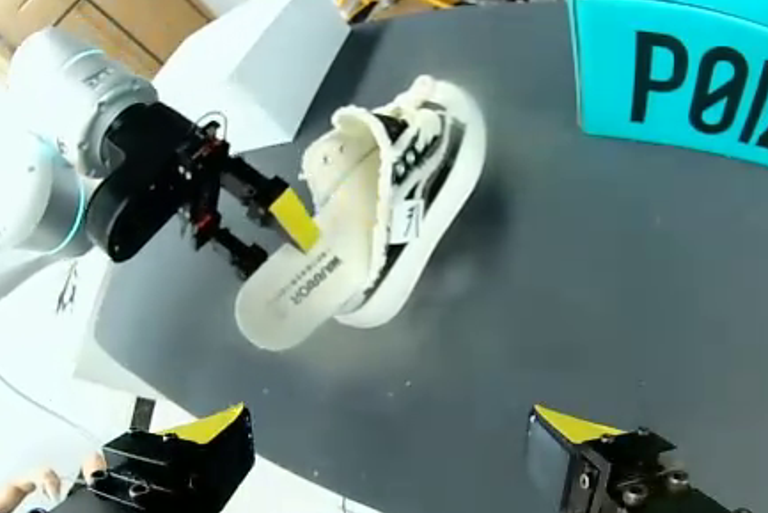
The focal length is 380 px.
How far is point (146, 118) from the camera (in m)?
0.22
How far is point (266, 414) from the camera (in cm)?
33.7
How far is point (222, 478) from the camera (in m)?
0.08
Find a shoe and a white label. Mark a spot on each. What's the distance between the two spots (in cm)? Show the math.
Shoe: at (392, 173), depth: about 26.4 cm
White label: at (408, 215), depth: about 29.4 cm
Difference in the image plane: about 2.9 cm
Depth difference = 29.4 - 26.4 = 3.0 cm
Straight-line distance = sqrt(difference in the image plane^2 + depth difference^2) = sqrt(2.9^2 + 3.0^2) = 4.2 cm
